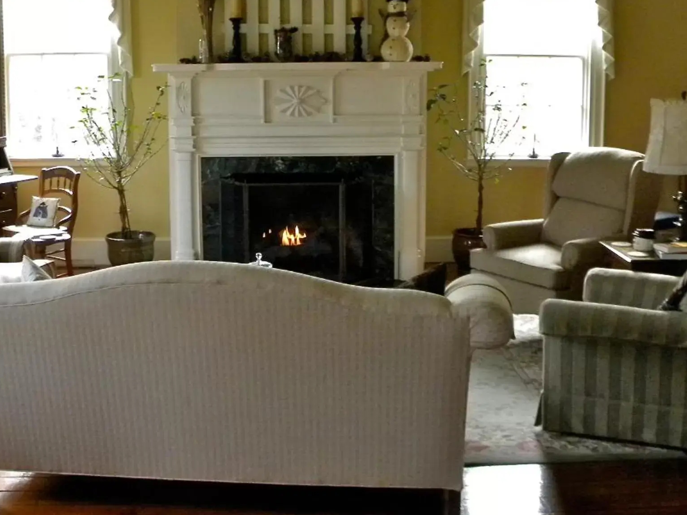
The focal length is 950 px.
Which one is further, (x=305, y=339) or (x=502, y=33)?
(x=502, y=33)

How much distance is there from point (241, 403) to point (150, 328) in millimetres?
364

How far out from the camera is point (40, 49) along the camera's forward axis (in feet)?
22.2

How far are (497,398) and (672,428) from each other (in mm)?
821

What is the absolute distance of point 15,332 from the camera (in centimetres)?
293

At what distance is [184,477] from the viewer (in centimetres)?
305

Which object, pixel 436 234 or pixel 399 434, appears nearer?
pixel 399 434

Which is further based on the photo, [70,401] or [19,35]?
[19,35]

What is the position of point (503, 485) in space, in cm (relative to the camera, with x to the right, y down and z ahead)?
(56, 79, 337)

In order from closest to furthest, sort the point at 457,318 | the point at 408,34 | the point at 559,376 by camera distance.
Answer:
the point at 457,318
the point at 559,376
the point at 408,34

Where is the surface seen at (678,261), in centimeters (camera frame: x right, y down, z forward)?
(155, 2, 442)

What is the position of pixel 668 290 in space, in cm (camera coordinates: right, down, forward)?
(133, 13, 390)

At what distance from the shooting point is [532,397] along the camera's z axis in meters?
4.24

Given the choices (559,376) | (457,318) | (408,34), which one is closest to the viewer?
(457,318)

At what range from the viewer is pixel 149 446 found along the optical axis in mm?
3011

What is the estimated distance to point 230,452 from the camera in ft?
9.83

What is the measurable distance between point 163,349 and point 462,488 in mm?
1116

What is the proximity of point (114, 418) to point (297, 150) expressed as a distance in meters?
3.33

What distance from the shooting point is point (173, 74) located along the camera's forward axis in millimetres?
5920

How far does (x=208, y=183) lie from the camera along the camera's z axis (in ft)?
20.1

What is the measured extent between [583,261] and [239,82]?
2421 mm

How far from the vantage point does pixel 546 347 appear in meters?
3.68

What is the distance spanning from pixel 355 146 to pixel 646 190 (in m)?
1.83
